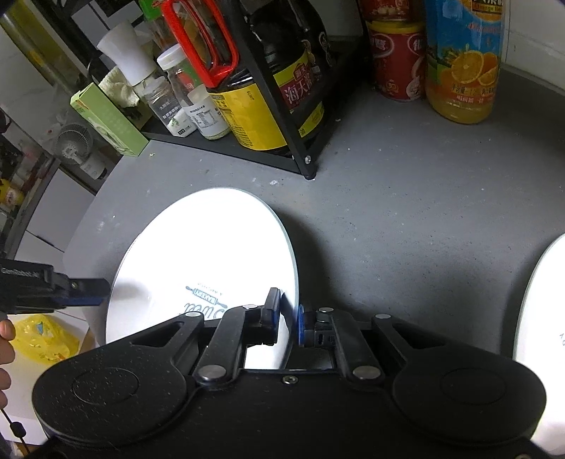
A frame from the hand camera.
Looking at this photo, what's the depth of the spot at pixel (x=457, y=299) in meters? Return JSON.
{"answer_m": 0.156}
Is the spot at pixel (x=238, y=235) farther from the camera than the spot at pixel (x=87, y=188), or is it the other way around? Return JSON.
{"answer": "spot at pixel (x=87, y=188)"}
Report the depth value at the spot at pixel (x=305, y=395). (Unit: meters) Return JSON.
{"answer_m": 0.050}
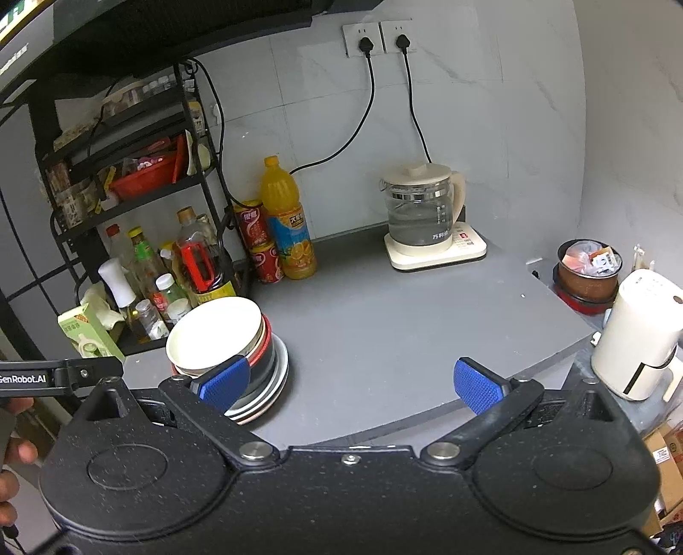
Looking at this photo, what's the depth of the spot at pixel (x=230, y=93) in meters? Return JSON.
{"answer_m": 0.556}
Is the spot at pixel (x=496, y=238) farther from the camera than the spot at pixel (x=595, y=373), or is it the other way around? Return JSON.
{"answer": "spot at pixel (x=496, y=238)"}
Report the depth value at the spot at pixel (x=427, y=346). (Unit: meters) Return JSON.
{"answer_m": 0.488}
